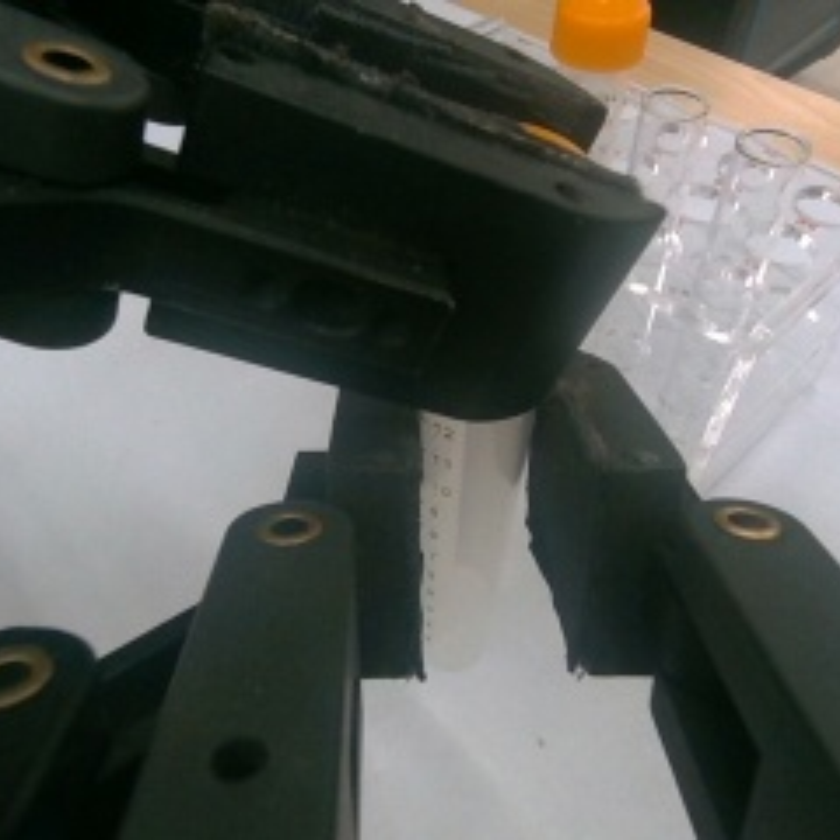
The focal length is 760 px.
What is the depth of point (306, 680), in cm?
6.2
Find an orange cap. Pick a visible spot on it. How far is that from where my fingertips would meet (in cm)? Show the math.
Where the fingertips would meet: at (479, 464), depth ≈ 11.2 cm
Orange cap: at (596, 43), depth ≈ 16.3 cm
Forward = object depth - fingertip depth = 16.3 - 11.2 = 5.1 cm
Right of the fingertips ≈ 2.9 cm
Down from the fingertips ≈ -8.7 cm
Straight-line distance = sqrt(forward^2 + right^2 + down^2) = sqrt(5.1^2 + 2.9^2 + (-8.7)^2) = 10.5 cm
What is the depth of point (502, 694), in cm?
19.1
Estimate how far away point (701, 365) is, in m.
0.186
